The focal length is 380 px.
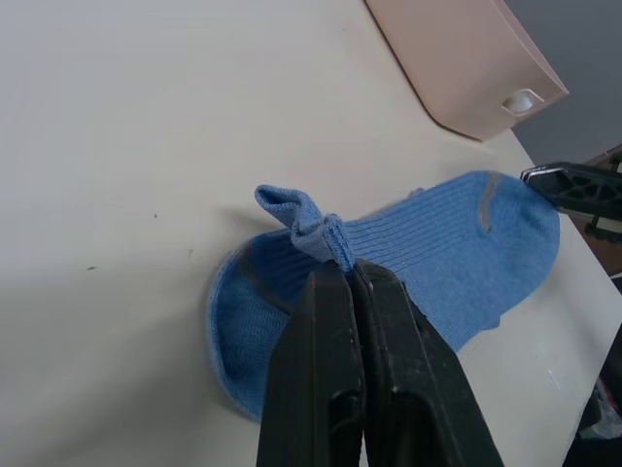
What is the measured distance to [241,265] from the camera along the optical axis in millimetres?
133

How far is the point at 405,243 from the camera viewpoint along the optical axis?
185 mm

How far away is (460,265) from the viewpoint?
20.1 centimetres

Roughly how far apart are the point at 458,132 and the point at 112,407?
438 mm

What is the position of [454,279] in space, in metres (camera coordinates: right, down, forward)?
(0.073, 0.024, 0.196)

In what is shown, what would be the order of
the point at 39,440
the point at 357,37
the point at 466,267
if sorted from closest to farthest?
1. the point at 39,440
2. the point at 466,267
3. the point at 357,37

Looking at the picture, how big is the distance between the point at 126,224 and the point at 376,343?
103mm

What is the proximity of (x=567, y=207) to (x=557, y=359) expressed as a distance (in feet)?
0.47

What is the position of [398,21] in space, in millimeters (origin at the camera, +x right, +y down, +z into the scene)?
(91, -218, 394)

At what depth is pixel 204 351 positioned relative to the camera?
0.405ft

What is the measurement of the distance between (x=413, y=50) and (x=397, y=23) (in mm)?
37

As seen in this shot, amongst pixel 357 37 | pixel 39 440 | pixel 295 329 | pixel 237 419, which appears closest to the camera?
pixel 295 329

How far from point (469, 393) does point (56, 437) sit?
0.326 feet

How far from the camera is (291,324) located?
0.07 m

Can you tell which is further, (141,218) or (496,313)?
(496,313)

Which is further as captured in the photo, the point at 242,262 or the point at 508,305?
the point at 508,305

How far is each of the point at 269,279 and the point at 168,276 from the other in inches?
1.35

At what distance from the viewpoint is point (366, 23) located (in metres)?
0.43

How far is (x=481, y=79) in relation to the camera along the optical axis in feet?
1.15

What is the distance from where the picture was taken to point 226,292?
0.415 ft

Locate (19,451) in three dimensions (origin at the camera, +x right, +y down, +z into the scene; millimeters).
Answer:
(-69, 52, 90)

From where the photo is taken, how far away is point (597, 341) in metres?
0.39

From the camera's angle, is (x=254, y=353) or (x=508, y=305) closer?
(x=254, y=353)
